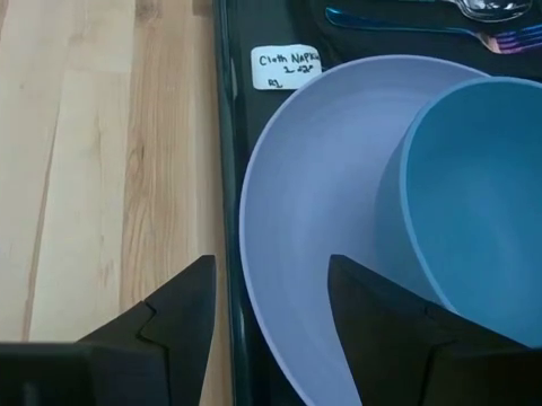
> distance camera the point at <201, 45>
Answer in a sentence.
The camera sees the point at <201, 45> at a depth of 26.2 centimetres.
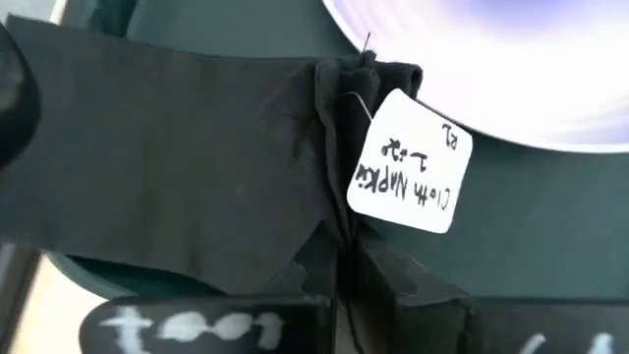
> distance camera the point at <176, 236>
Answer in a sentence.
The camera sees the point at <176, 236> at a depth of 17.1 centimetres.
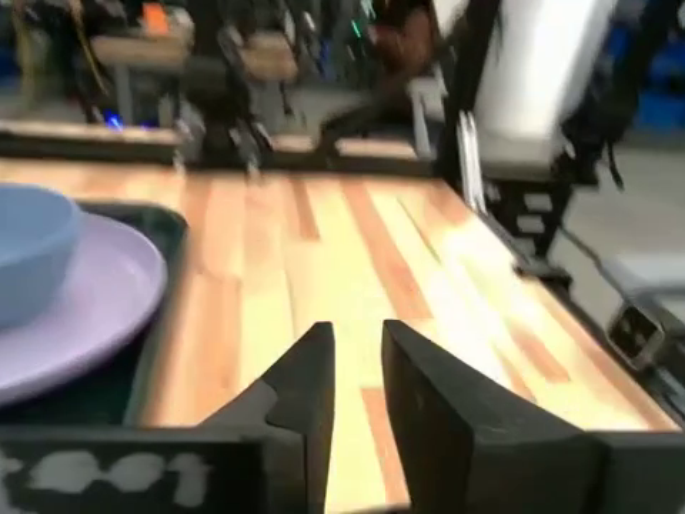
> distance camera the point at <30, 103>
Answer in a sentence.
The camera sees the point at <30, 103> at a depth of 335.9 centimetres.
